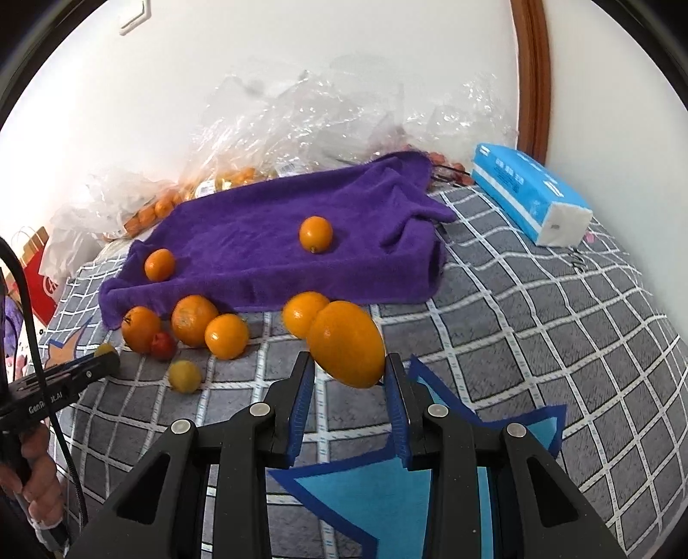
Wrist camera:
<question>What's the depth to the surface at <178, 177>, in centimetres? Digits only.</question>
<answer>44.9</answer>
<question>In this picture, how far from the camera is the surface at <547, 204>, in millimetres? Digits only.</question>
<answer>187</answer>
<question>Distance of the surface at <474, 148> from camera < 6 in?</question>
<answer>no</answer>
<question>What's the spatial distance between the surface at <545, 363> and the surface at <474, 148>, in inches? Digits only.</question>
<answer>15.4</answer>
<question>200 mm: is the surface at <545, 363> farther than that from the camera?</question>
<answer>no</answer>
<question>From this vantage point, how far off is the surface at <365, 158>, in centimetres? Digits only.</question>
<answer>35.9</answer>
